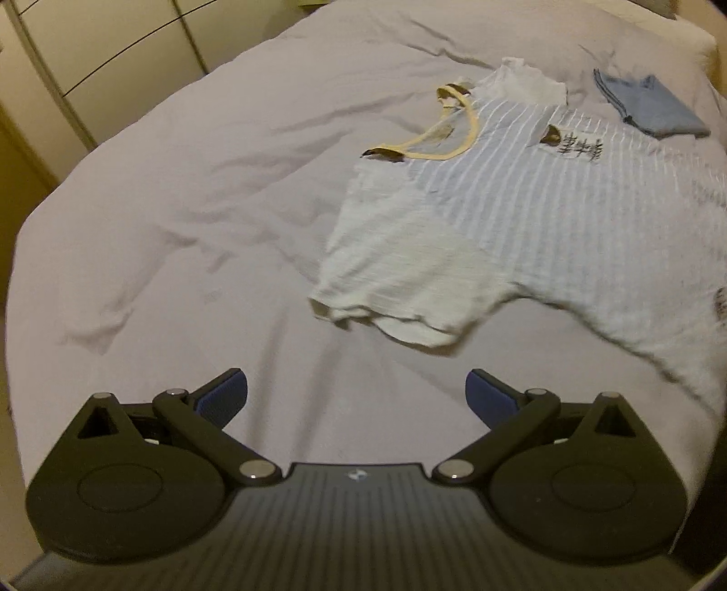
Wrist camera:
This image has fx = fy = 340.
striped T-shirt (x, y): column 567, row 218
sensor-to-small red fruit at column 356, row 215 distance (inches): Not in this picture
